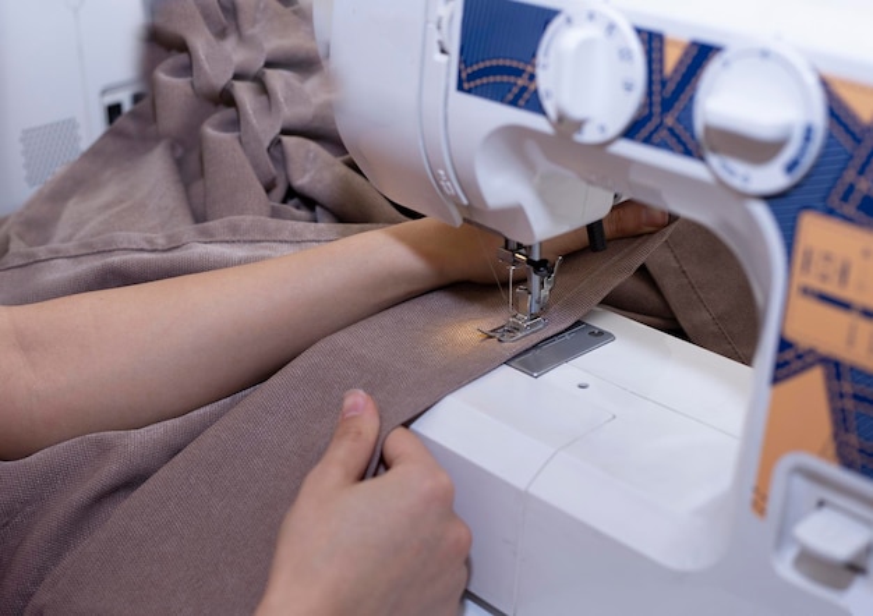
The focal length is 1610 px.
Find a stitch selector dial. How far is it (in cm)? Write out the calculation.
Location: (760, 117)
Opposite edges: (756, 46), (764, 194)
Size in the image = √((764 − 756)² + (194 − 46)²) = 148 px
Physical size ≈ 4.9 cm
Distance from the camera = focal length × physical size / size in the image = 1610 × 4.9 / 148 = 53.3 cm
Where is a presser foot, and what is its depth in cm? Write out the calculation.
Location: (516, 329)
Opposite edges: (486, 335), (547, 321)
Size in the image = √((547 − 486)² + (335 − 321)²) = 63 px
Physical size ≈ 2.8 cm
Distance from the camera = focal length × physical size / size in the image = 1610 × 2.8 / 63 = 71.6 cm
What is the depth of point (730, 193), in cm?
55.3
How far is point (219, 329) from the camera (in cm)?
72.5
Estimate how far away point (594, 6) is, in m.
0.566
